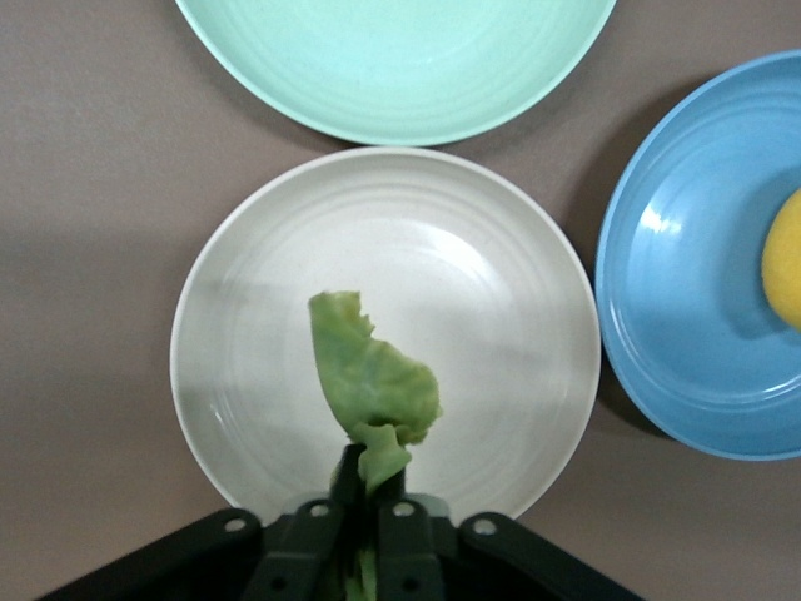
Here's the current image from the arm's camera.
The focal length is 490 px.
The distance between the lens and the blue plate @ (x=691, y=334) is 24.9 centimetres.
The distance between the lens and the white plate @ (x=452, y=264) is 23.2 centimetres.
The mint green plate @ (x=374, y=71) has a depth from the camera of 21.5 centimetres.
